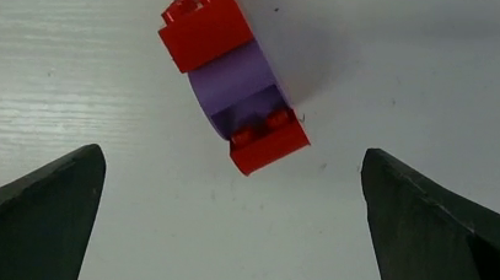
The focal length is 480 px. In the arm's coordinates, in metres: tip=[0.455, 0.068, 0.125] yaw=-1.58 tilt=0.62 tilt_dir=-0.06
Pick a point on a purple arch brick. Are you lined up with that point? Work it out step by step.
Purple arch brick: at (236, 90)
Spot straight below the gripper: (232, 115)
Offset right in the picture ≈ 0.002 m
Offset up in the picture ≈ 0.011 m
Picture right, in the arm's axes = (cos(yaw), sin(yaw)) = (cos(-1.58), sin(-1.58)) = (-0.009, -1.000)
Picture up, in the arm's axes = (-sin(yaw), cos(yaw)) = (1.000, -0.009)
Move = offset right * picture right + offset up * picture up = 0.002 * (-0.009, -1.000) + 0.011 * (1.000, -0.009) = (0.011, -0.002) m
Target = tip + move = (0.455, 0.068) + (0.011, -0.002) = (0.466, 0.066) m
Distance to move = sqrt(0.011^2 + (-0.002)^2) = 0.011 m
Lined up (within 0.02 m)? 0.011 < 0.02, so yes
